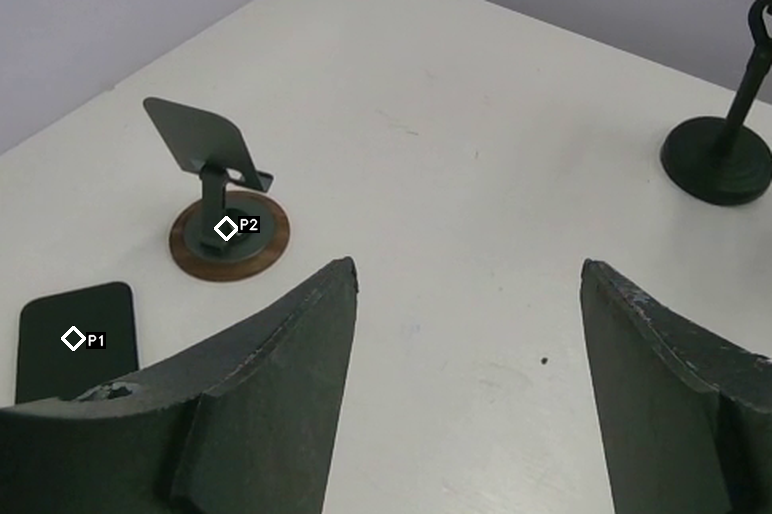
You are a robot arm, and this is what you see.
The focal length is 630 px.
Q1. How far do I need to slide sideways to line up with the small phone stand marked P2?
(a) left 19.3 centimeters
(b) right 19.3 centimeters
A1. a

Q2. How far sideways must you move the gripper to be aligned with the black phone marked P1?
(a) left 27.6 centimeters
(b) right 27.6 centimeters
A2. a

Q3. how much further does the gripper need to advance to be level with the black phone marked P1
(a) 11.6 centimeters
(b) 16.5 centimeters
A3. a

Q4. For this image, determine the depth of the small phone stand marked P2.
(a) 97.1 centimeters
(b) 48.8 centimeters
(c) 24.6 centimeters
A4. b

